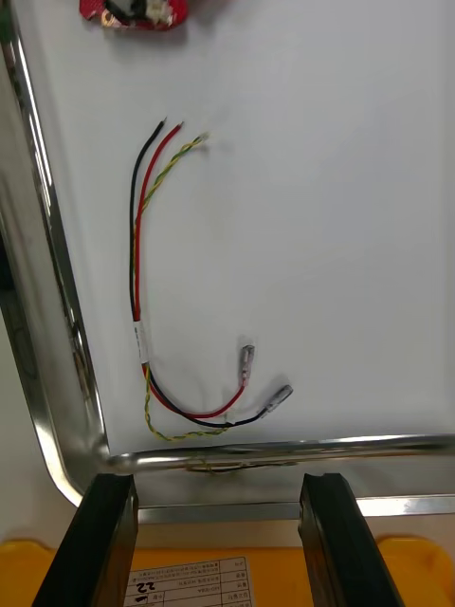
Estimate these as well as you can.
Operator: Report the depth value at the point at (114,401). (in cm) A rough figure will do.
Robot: Estimated at 21 cm.
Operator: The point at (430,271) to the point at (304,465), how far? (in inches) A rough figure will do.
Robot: That's roughly 5 in.
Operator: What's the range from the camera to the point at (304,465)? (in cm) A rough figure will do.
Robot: Around 20 cm.
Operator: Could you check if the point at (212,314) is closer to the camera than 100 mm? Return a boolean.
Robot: false
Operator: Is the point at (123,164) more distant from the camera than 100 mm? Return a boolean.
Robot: true
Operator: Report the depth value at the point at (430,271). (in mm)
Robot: 176 mm, roughly.
